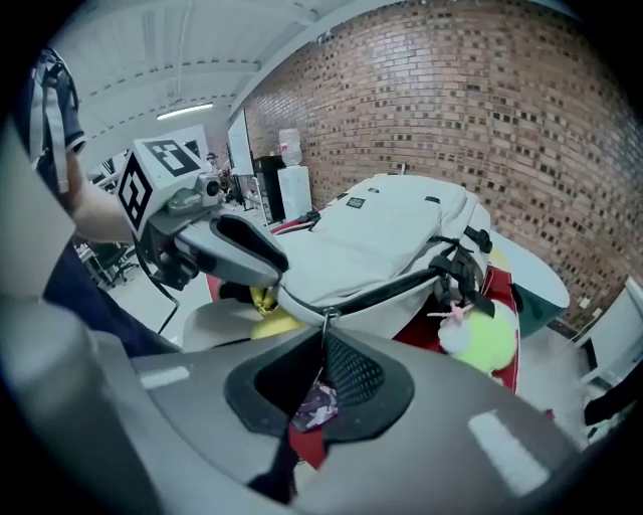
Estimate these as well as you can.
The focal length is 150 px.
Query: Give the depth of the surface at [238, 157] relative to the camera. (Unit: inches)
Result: The camera is 79.1 inches from the surface at [238, 157].
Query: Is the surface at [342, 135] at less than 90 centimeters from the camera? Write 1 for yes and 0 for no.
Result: 0
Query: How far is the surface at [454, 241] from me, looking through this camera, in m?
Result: Somewhere near 0.186 meters.
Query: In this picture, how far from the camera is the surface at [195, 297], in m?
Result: Depth: 1.201 meters.
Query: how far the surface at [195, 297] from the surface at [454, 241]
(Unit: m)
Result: Roughly 1.850 meters.
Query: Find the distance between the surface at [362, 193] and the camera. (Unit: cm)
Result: The surface at [362, 193] sits about 37.8 centimeters away.
